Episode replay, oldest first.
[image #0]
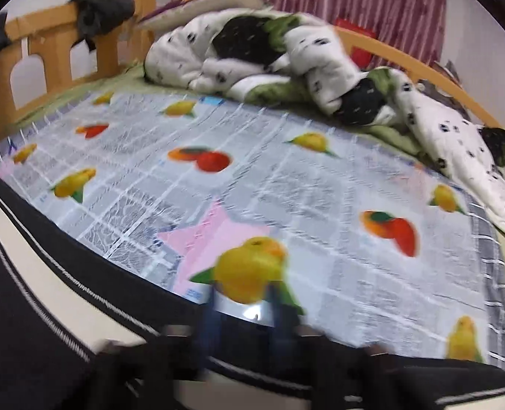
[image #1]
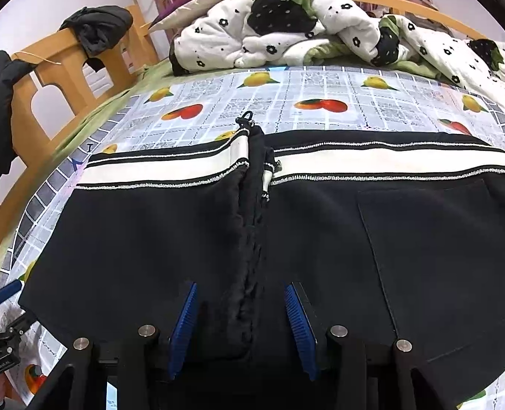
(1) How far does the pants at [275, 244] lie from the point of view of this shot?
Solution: Approximately 164 millimetres.
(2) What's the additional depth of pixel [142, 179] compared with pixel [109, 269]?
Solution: Pixel [142, 179] sits 68 millimetres further back.
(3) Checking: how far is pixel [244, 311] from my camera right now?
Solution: Estimated at 129 millimetres.
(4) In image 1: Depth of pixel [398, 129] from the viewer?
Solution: Around 261 millimetres.
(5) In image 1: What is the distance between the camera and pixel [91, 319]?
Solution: 140 millimetres or so.
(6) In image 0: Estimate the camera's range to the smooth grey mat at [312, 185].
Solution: The camera is 260 millimetres from the smooth grey mat at [312, 185].
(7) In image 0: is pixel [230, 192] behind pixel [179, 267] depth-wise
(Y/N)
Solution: Y.
